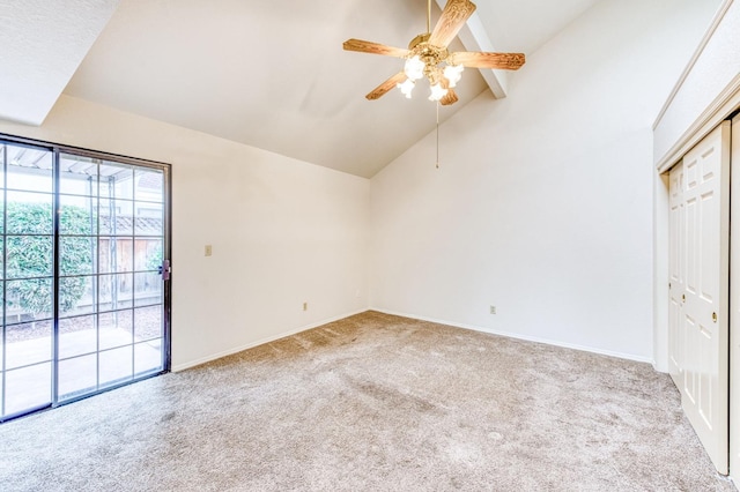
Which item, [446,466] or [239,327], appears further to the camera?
[239,327]

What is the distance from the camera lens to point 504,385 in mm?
2809

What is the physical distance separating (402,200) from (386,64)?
2.30 m

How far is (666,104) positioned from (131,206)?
4989mm

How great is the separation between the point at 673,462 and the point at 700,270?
1254 millimetres

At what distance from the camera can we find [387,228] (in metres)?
5.39

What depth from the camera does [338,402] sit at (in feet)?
8.25

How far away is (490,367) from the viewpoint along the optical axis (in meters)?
3.17

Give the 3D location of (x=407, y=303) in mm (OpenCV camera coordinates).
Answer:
(637, 970, 5152)

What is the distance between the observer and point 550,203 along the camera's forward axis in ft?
12.6

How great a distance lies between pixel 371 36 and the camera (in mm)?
2928

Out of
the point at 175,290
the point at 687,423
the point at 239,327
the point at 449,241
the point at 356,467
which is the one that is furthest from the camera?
the point at 449,241

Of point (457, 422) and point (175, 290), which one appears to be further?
point (175, 290)

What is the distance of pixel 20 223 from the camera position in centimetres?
234

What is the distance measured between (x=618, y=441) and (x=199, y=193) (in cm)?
412

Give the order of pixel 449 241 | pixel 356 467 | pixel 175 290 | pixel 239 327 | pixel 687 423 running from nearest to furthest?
1. pixel 356 467
2. pixel 687 423
3. pixel 175 290
4. pixel 239 327
5. pixel 449 241

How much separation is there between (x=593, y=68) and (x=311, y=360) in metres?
4.66

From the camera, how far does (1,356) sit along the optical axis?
2.28 meters

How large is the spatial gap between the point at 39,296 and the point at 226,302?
1.47m

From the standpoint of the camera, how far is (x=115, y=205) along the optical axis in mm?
2785

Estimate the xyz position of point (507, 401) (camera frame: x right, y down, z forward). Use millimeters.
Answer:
(1141, 1295, 2531)

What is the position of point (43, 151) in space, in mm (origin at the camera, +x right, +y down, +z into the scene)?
(-2595, -749, 2414)

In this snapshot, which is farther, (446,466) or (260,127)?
(260,127)
